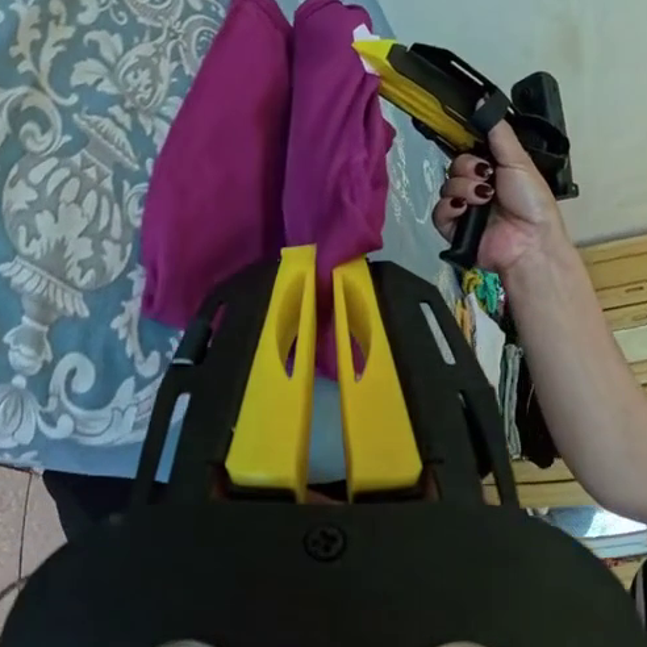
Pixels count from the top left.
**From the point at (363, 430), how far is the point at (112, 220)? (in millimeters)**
152 mm

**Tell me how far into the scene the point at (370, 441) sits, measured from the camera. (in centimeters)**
7 cm

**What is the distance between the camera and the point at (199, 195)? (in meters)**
0.19 m

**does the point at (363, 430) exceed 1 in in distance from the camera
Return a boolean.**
true

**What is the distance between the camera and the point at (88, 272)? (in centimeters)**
14 cm

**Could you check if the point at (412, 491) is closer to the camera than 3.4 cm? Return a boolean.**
false

